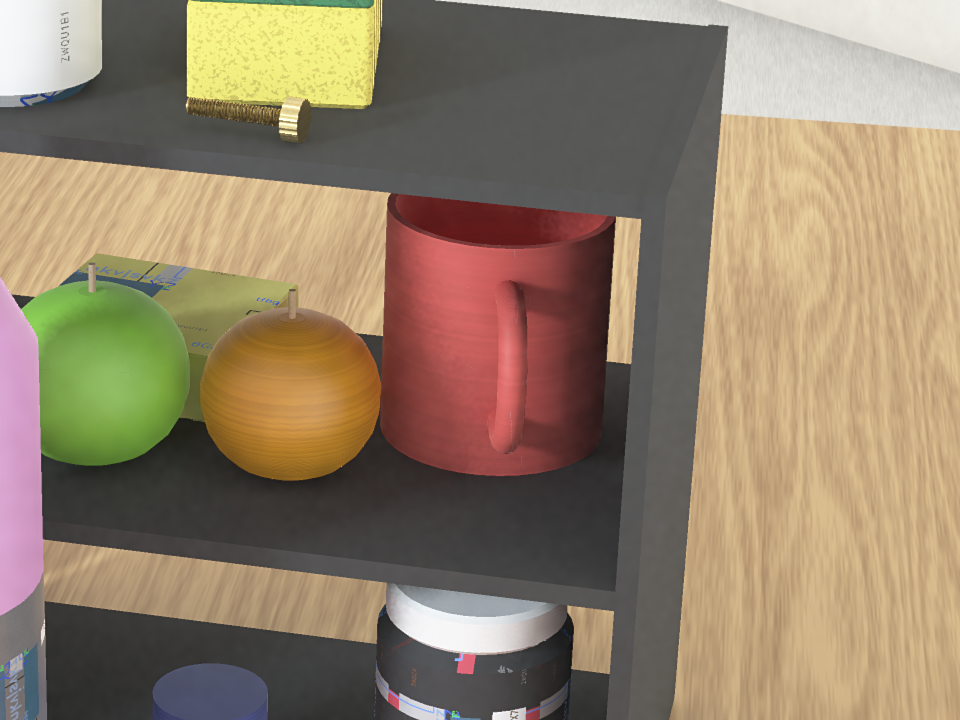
excess range of the spot at pixel (380, 594) relative to the bolt @ (283, 118) ... 12.8 in
excess range of the spot at pixel (262, 198) relative to the spot at pixel (187, 644) ... 19.4 in
excess range of the spot at pixel (799, 21) relative to the spot at pixel (156, 499) ... 134.9 in
the jar @ (471, 657) distance from viewpoint ... 39.1 in
the mug @ (494, 334) range from camera ... 38.8 in
the spot at pixel (74, 522) observed depth ... 37.9 in
